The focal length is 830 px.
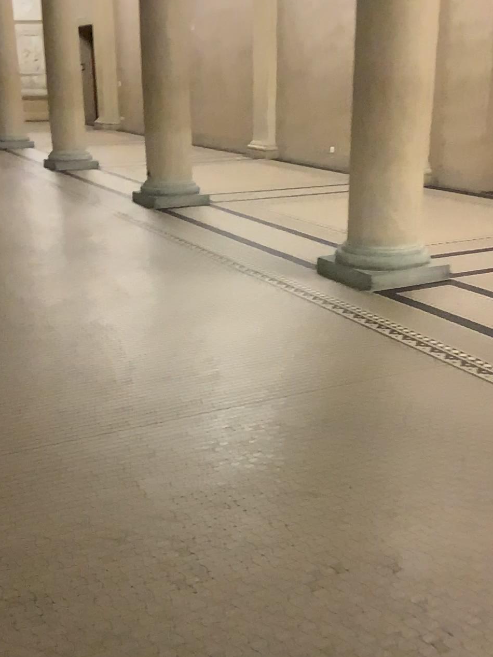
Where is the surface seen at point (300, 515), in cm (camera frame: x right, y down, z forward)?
(19, 66, 289)

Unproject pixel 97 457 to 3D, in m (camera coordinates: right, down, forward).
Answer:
(-0.60, 0.52, 3.32)

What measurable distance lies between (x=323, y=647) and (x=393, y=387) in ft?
6.50

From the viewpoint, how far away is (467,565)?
2.59m

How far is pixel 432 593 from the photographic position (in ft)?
8.07

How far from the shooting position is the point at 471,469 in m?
3.23

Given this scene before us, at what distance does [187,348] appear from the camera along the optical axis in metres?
4.55

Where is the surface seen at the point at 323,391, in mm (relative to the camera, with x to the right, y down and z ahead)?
(373, 304, 3997)

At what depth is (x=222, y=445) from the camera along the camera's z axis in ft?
11.2

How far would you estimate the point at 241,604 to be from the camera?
2409 mm

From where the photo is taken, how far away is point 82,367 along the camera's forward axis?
425 centimetres

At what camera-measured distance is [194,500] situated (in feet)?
9.84

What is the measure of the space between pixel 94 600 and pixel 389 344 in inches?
105

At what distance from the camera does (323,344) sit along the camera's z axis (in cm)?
464
